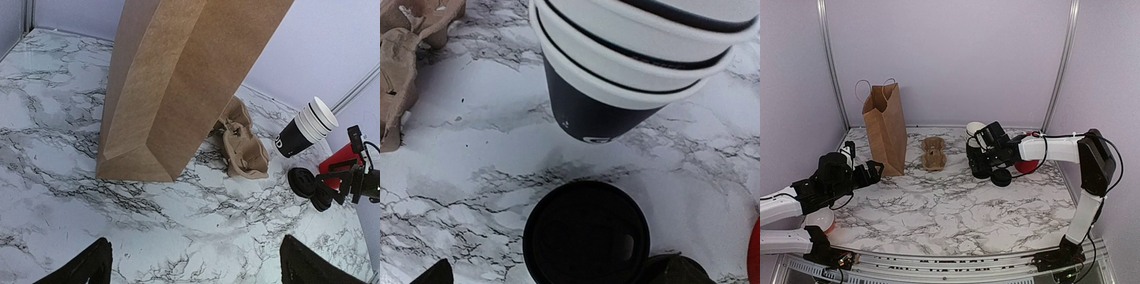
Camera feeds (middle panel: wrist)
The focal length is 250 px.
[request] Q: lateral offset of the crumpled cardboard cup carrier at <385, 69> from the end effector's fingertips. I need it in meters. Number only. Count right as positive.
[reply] -0.148
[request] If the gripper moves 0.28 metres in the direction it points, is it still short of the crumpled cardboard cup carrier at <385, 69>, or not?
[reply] Nope
